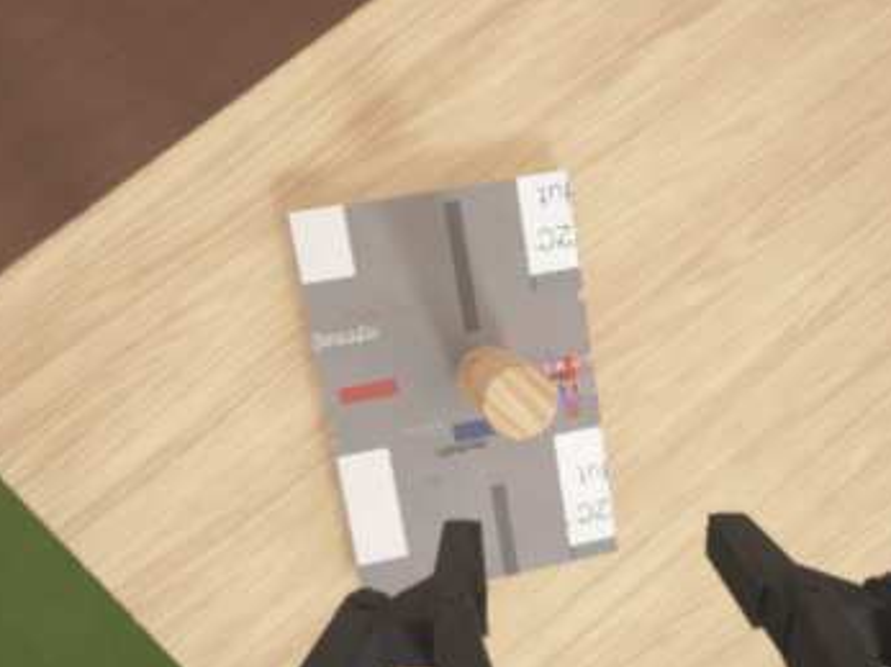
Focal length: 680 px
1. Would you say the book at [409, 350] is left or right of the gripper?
Left.
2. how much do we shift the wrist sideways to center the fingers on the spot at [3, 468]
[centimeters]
Left by 26cm.
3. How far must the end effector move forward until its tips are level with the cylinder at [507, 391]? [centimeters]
15cm.
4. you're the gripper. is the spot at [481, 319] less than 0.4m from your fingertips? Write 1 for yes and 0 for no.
1
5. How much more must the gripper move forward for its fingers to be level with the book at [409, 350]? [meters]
0.22m.
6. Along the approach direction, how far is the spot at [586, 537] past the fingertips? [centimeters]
21cm.
